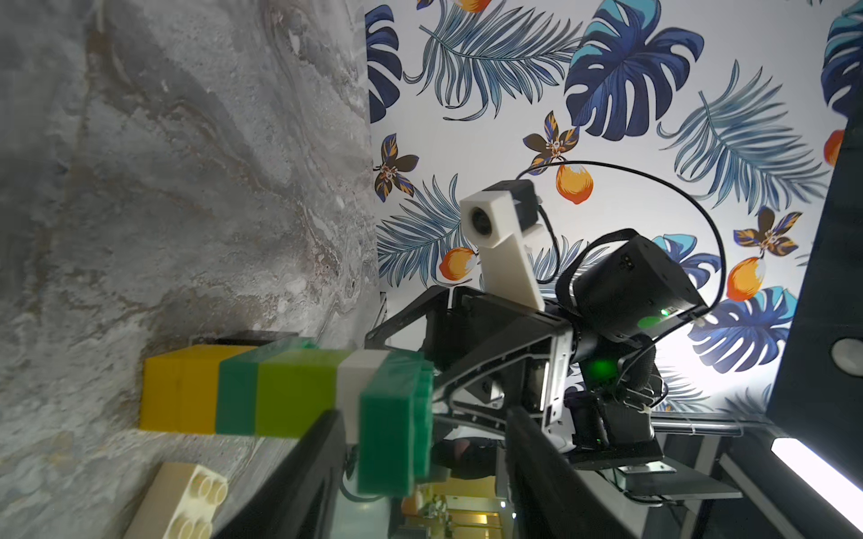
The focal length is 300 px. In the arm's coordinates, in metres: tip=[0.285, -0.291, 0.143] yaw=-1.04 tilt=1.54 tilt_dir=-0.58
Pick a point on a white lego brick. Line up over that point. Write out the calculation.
White lego brick: pixel (187, 492)
Going straight down, the gripper lands at: (16, 418)
Offset right in the picture ≈ 0.048 m
Offset up in the picture ≈ -0.059 m
Picture right, in the arm's axes = (cos(yaw), sin(yaw)) = (cos(-1.04), sin(-1.04)) = (0.506, -0.862)
Picture up, in the arm's axes = (-sin(yaw), cos(yaw)) = (0.862, 0.506)
Move = offset right × picture right + offset up × picture up = 0.048 × (0.506, -0.862) + (-0.059) × (0.862, 0.506) = (-0.027, -0.071) m
Goal = tip + move = (0.285, -0.291) + (-0.027, -0.071) = (0.258, -0.362) m
Length of the move = √((-0.027)² + (-0.071)²) = 0.076 m
Already lined up (within 0.02 m)? 0.076 ≥ 0.02, so no
